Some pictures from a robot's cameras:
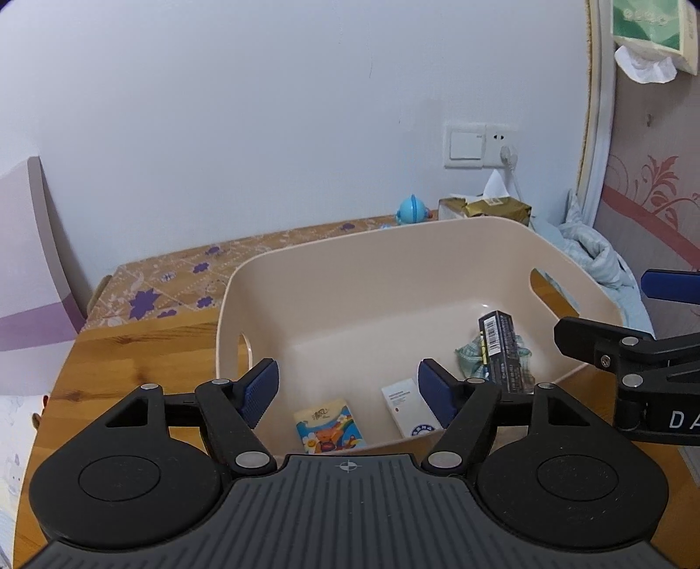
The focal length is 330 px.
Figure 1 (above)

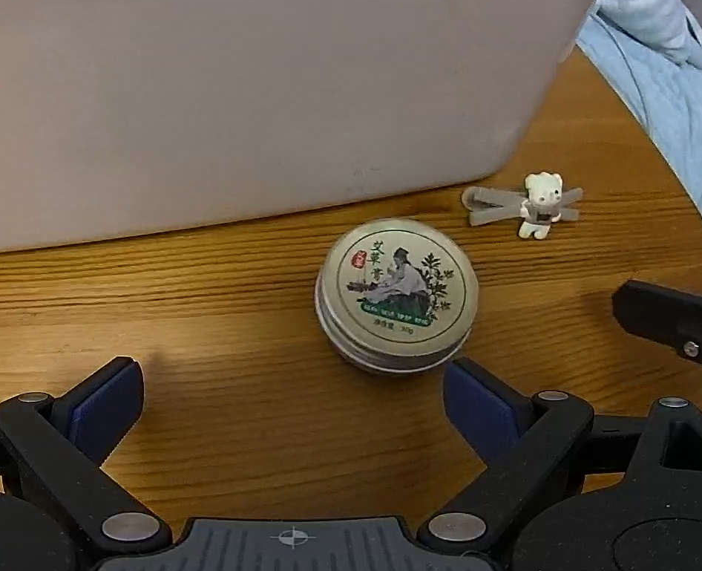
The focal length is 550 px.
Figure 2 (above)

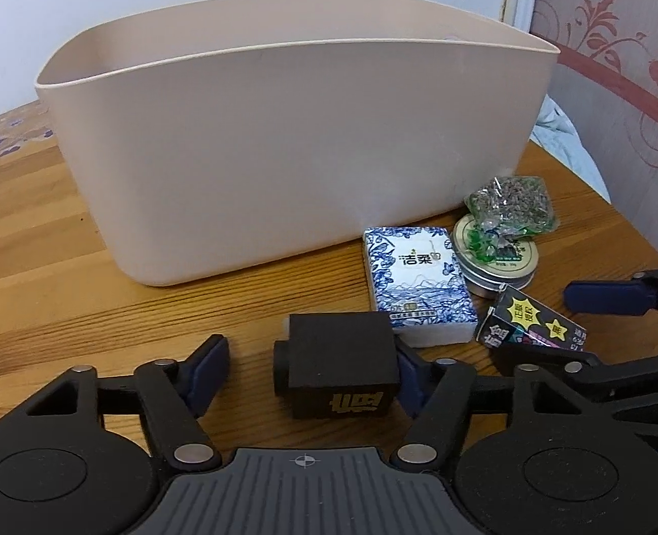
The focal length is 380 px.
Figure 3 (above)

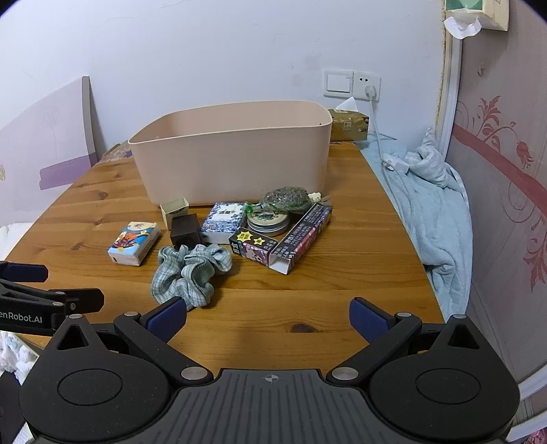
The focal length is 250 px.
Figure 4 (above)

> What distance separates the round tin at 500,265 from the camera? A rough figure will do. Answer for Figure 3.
0.18 m
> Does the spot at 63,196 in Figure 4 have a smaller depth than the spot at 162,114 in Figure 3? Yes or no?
No
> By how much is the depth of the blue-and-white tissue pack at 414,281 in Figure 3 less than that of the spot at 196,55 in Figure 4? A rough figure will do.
0.41 m
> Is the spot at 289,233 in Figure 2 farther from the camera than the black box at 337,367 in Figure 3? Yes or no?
Yes
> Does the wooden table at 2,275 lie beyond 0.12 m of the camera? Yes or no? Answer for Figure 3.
Yes
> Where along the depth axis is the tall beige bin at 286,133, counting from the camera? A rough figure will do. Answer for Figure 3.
0.14 m
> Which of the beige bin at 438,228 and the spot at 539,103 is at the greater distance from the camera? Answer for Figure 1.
The spot at 539,103
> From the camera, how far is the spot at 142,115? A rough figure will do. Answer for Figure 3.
0.11 m
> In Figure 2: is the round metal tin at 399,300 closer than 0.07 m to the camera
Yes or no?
No
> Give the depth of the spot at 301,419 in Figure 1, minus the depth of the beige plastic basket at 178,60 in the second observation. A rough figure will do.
0.14 m
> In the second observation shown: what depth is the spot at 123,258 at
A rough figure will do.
0.19 m
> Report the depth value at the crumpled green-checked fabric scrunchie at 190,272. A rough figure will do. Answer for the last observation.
0.22 m
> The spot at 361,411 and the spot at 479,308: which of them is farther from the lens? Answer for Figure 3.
The spot at 479,308
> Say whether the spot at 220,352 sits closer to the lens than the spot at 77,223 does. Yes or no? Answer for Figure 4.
Yes
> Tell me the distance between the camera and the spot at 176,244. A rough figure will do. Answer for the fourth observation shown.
0.28 m
